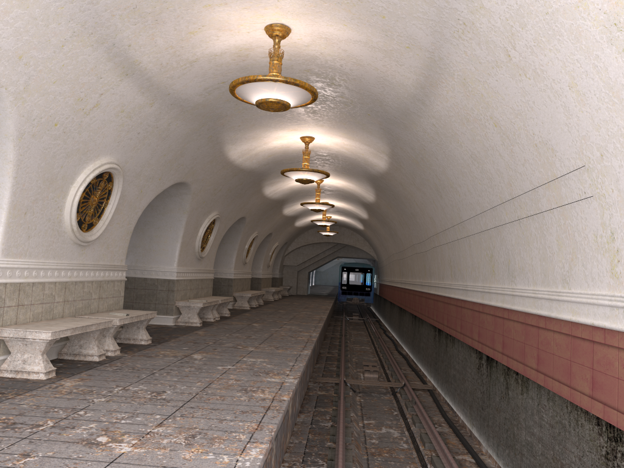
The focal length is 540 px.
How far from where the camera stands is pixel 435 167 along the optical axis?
27.4ft

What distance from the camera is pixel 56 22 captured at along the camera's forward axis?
4.77m

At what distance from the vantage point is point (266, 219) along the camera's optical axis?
1927cm

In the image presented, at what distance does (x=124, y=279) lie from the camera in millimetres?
8859

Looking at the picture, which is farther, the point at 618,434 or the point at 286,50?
the point at 286,50

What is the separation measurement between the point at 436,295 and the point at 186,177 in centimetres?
570

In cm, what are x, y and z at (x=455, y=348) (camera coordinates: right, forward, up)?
(260, 980, -208)

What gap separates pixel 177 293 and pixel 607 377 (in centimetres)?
930

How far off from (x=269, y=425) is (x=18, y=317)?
3.42 m

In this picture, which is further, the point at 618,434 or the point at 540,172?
the point at 540,172

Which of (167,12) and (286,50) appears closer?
(167,12)

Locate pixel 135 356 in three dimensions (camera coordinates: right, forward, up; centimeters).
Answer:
(-239, 732, -166)

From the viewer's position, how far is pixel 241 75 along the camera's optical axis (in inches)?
292

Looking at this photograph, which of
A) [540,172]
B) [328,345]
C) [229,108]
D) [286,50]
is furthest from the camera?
[328,345]

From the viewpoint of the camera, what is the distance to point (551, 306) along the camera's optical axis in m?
5.07

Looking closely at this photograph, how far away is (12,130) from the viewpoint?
5.30 metres

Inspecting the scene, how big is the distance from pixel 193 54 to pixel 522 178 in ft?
13.1

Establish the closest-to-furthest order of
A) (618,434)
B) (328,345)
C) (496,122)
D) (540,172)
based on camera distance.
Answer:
(618,434) < (540,172) < (496,122) < (328,345)

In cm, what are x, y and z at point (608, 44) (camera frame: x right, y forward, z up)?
(179, 326, 114)

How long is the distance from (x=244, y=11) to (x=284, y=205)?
44.2 ft

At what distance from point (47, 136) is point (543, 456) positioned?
241 inches

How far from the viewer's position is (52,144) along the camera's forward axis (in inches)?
235

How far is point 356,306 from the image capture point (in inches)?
1712
